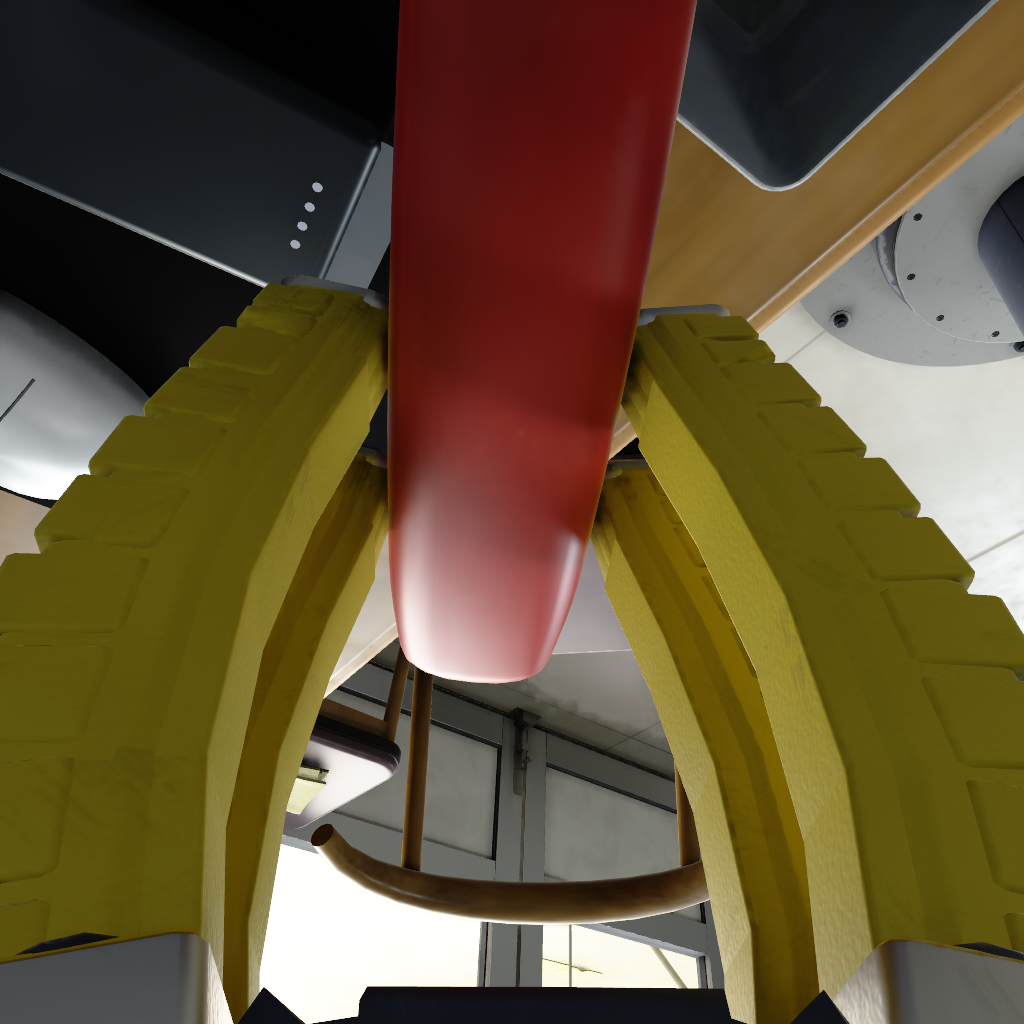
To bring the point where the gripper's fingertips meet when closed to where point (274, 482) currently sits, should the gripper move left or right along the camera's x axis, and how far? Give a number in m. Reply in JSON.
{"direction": "left", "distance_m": 0.024}

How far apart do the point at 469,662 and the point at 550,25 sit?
4.69 inches

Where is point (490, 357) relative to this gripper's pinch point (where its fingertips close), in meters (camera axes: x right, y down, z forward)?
(-0.001, -0.007, -0.026)

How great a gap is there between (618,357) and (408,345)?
0.03 m

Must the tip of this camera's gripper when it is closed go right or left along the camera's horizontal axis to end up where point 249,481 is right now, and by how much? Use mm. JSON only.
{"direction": "left", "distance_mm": 27}

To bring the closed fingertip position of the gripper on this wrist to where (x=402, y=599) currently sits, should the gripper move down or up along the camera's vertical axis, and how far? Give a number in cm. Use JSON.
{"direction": "down", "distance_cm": 3.1}

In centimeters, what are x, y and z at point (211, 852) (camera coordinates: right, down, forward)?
(-2.3, 2.6, 6.7)

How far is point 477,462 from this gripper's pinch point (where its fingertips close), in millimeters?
16

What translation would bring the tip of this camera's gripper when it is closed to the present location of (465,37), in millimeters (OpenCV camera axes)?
(-3, -38, -51)

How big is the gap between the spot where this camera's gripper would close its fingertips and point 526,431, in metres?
0.02

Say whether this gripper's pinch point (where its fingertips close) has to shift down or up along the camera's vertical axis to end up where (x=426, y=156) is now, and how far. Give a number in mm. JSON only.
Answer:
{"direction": "up", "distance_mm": 28}

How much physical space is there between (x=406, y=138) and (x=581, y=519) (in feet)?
0.21

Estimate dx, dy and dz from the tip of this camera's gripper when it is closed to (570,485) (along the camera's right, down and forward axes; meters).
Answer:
(0.011, 0.010, -0.010)

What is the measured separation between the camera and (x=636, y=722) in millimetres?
2045

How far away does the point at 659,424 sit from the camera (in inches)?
4.77

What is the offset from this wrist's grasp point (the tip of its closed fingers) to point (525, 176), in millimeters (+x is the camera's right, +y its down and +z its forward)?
(4, -26, -42)

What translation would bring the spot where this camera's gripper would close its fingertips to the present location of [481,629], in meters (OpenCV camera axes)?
(-0.004, 0.037, 0.020)

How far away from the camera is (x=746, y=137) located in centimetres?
18.6

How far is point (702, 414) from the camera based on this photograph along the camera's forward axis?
11.5 cm

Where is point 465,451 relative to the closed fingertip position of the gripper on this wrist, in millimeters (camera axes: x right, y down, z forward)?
(-5, 5, -15)
